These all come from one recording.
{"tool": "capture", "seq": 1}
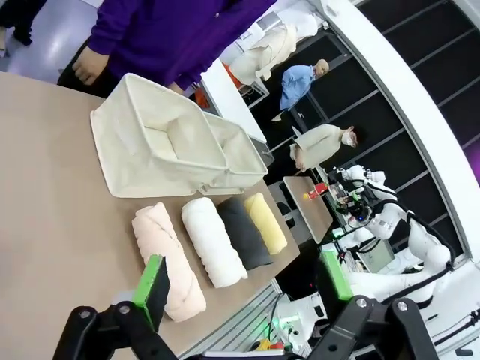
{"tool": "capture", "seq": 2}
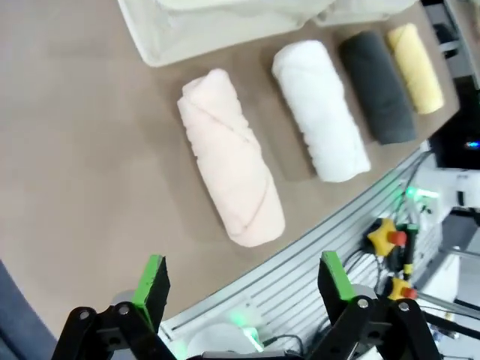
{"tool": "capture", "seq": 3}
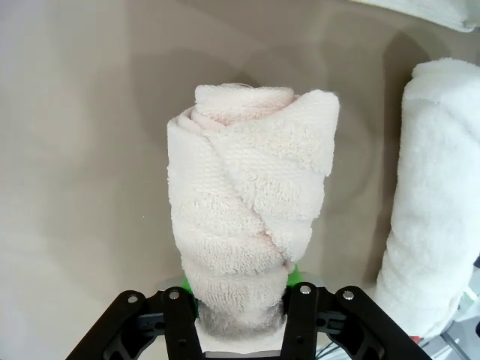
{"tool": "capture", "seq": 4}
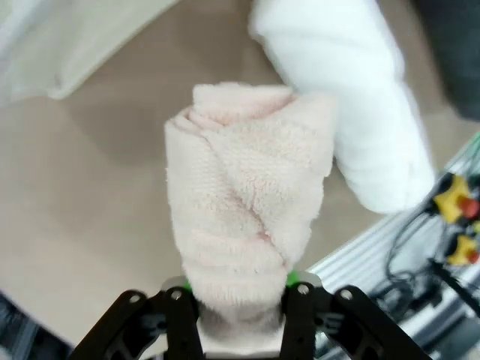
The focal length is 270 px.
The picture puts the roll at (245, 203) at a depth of 0.3 feet.
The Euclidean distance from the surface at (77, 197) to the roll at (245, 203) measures 0.7 feet.
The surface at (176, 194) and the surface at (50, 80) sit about 0.6 feet from each other.
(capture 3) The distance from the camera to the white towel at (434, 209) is 0.5 feet.
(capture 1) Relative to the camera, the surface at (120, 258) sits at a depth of 1.4 feet.
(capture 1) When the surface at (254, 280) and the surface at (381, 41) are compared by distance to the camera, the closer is the surface at (254, 280).
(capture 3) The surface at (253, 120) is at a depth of 0.3 feet.
